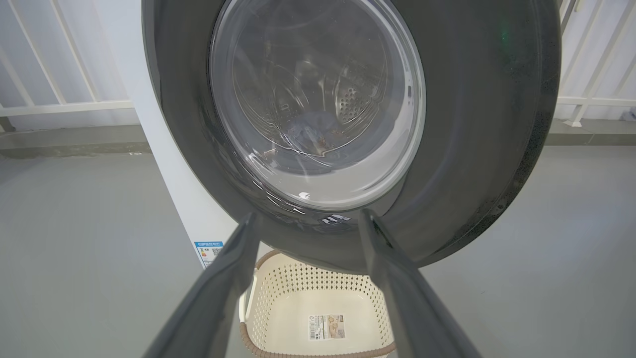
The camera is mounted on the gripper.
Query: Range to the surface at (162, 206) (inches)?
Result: 31.8 inches
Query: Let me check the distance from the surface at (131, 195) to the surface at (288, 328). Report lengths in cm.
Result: 75.3 centimetres
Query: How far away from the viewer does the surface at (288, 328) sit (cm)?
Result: 49.8 centimetres
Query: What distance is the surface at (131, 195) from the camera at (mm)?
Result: 859 millimetres
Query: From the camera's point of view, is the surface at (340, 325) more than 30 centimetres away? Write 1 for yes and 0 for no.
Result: 1
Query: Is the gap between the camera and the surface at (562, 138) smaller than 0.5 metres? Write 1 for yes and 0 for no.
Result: 0
